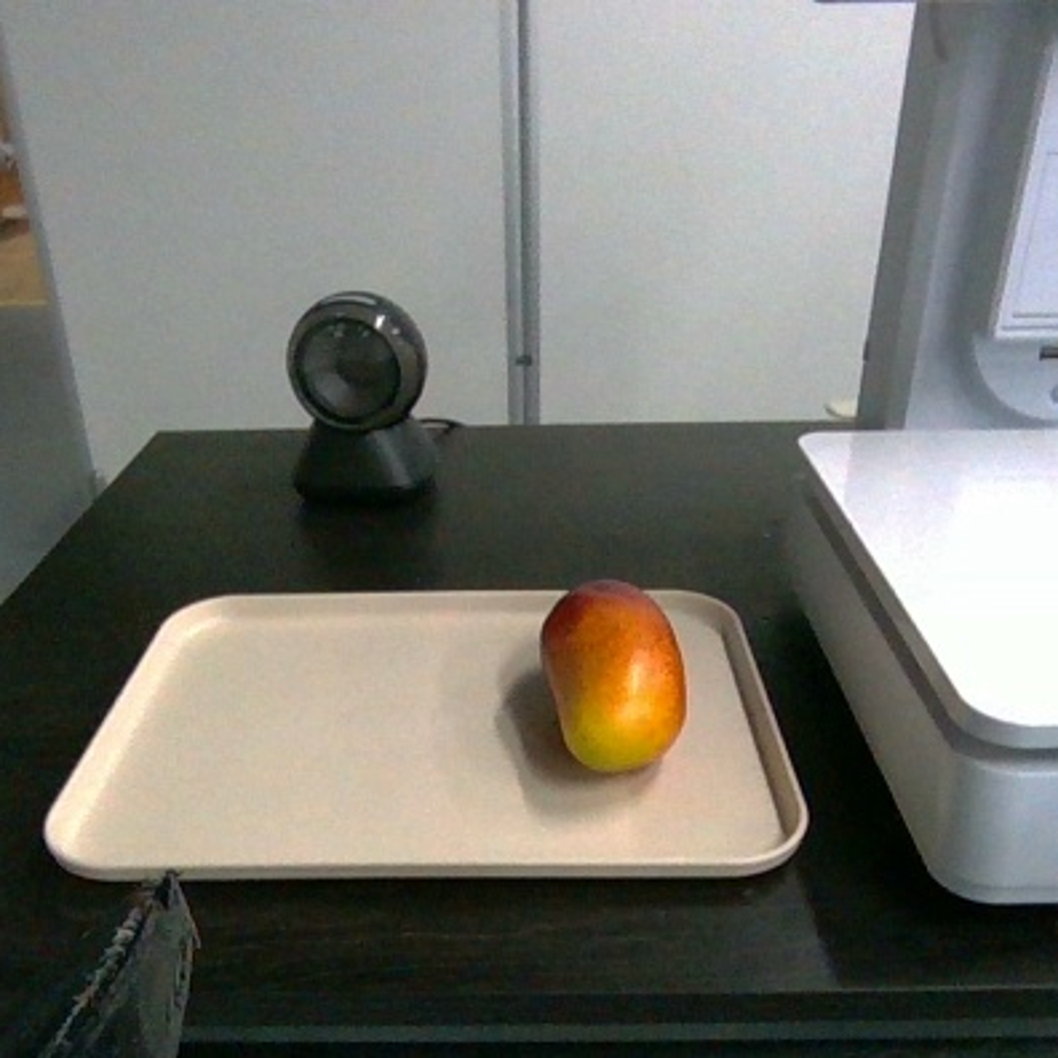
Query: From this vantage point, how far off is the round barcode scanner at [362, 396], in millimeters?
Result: Roughly 717 mm
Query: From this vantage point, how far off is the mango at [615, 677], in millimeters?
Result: Roughly 443 mm
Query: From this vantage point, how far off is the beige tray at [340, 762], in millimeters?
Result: Roughly 478 mm
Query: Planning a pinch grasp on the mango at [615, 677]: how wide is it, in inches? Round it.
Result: Roughly 2 in
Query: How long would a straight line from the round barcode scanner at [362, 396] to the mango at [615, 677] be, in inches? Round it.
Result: Roughly 14 in
